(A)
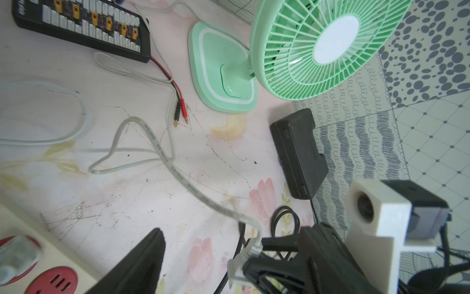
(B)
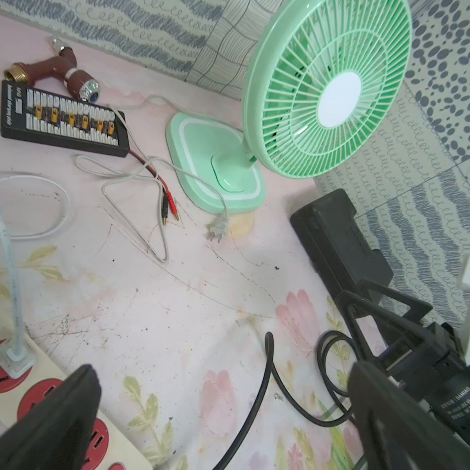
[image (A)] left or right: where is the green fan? right
